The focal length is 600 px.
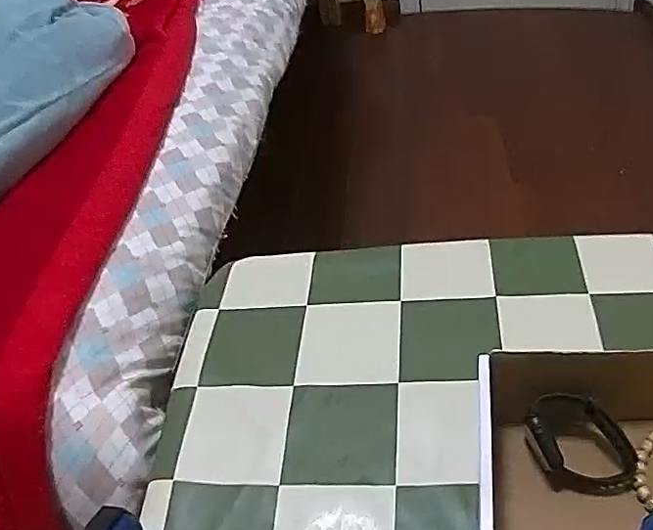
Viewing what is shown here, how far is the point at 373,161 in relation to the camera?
142.9cm

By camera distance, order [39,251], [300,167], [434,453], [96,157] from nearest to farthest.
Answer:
[434,453] < [39,251] < [96,157] < [300,167]

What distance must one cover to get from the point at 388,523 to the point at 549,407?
122 millimetres

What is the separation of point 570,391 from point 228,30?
2.777 feet

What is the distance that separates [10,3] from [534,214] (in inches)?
41.79

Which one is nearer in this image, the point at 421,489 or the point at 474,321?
the point at 421,489

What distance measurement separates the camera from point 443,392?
39.7cm

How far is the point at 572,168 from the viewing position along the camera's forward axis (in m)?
1.30

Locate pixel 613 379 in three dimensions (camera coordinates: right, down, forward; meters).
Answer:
(0.171, 0.066, 0.325)

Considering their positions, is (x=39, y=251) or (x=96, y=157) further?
(x=96, y=157)

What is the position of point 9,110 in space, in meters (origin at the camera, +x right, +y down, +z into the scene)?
(-0.388, -0.197, 0.644)

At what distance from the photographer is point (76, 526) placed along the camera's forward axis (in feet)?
1.35

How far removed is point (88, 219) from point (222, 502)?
0.32 meters

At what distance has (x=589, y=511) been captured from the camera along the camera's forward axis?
1.017 ft

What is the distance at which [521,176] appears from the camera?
130.4cm

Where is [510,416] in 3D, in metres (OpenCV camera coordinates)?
(0.116, 0.094, 0.357)

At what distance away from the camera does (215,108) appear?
0.77 m

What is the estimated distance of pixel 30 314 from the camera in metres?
0.46

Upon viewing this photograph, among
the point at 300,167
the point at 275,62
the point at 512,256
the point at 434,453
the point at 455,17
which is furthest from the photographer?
the point at 455,17

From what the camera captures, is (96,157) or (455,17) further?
(455,17)

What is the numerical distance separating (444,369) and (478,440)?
0.06 m

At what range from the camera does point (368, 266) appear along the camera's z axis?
19.79 inches

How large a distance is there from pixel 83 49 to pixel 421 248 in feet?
1.85
